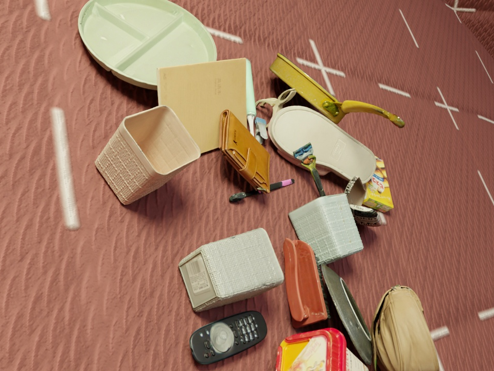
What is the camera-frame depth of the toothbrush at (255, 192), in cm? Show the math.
Opposite edges: (228, 200), (293, 179)
True size across the line of sight ≈ 12.5 cm
Apparent size = √((293 - 228)² + (200 - 179)²) = 68 px
Focal length ≈ 470 px
Depth = focal length · true size / apparent size = 470 · 12.5 / 68 = 86.4 cm
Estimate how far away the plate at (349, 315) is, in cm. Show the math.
Opposite edges: (323, 264), (371, 365)
True size across the line of sight ≈ 18.6 cm
Apparent size = √((371 - 323)² + (365 - 264)²) = 112 px
Depth = focal length · true size / apparent size = 470 · 18.6 / 112 = 78.1 cm
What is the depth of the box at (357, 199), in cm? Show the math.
Opposite edges: (350, 179), (380, 226)
True size across the line of sight ≈ 11.2 cm
Apparent size = √((380 - 350)² + (226 - 179)²) = 56 px
Depth = focal length · true size / apparent size = 470 · 11.2 / 56 = 94.0 cm
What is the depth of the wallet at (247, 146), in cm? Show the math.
Opposite edges: (223, 111), (269, 192)
True size across the line of sight ≈ 16.1 cm
Apparent size = √((269 - 223)² + (192 - 111)²) = 93 px
Depth = focal length · true size / apparent size = 470 · 16.1 / 93 = 81.4 cm
